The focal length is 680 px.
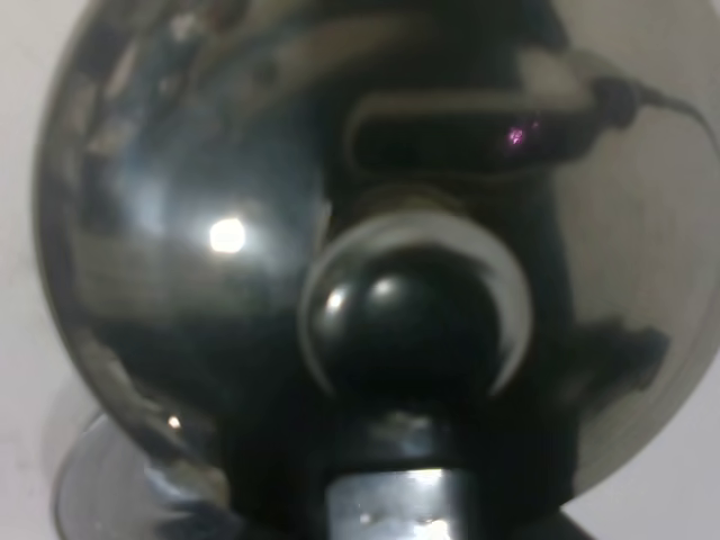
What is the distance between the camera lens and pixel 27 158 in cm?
17.0

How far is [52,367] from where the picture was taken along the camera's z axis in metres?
0.20

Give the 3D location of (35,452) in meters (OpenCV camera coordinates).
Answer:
(-0.098, 0.054, 0.207)

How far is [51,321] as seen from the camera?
0.621 feet

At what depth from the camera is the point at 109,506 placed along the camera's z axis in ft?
0.75

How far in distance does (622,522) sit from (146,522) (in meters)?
0.28

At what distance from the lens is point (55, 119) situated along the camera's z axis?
16.8 centimetres

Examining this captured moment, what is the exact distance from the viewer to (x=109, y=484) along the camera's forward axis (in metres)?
0.22

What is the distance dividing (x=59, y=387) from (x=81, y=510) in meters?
0.05

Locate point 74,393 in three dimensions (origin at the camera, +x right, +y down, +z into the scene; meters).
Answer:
(-0.084, 0.035, 0.204)

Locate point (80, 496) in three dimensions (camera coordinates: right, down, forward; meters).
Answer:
(-0.089, 0.072, 0.221)

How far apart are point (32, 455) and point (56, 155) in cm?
9.5

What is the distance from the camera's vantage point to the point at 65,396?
0.667ft

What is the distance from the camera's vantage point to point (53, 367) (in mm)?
197

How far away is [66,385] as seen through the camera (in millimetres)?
202
